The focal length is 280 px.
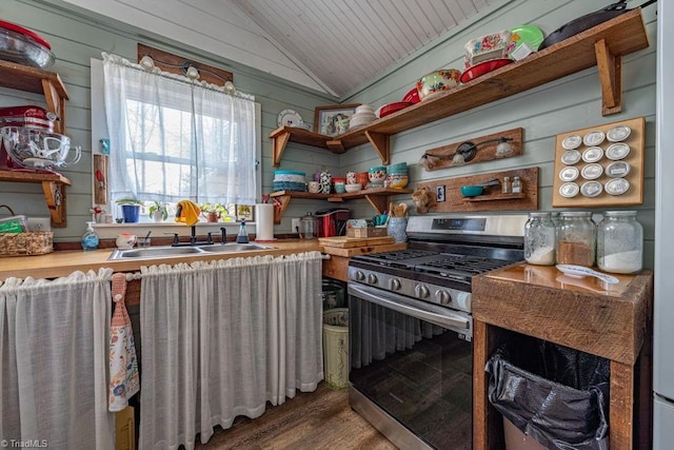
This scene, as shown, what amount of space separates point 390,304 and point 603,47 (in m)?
1.32

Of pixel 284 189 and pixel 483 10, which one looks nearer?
pixel 483 10

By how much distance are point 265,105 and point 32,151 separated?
58.0 inches

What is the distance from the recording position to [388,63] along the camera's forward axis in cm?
222

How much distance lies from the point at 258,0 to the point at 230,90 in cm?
68

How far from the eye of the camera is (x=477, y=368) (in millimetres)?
1005

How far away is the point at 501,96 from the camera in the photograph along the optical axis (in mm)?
1548

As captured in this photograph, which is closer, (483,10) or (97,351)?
(97,351)

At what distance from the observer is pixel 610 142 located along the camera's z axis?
1.16 meters

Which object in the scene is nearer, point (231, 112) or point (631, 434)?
point (631, 434)

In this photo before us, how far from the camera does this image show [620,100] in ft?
3.85

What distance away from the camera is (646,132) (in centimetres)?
111

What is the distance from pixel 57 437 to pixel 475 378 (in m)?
1.60

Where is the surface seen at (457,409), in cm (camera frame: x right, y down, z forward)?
(47, 71, 108)

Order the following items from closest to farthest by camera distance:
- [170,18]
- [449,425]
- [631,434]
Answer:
[631,434]
[449,425]
[170,18]

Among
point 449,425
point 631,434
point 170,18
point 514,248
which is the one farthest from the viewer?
point 170,18

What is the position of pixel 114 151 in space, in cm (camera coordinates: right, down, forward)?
(-138, -46, 172)

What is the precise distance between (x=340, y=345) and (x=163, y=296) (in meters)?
1.08

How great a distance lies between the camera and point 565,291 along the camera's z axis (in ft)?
2.61

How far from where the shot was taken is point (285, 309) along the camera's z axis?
1.66 meters

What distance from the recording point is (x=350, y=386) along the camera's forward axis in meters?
1.63

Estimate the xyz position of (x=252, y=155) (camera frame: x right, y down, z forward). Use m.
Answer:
(-0.69, -0.56, 2.26)

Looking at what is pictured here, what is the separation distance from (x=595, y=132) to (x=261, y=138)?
2103 mm
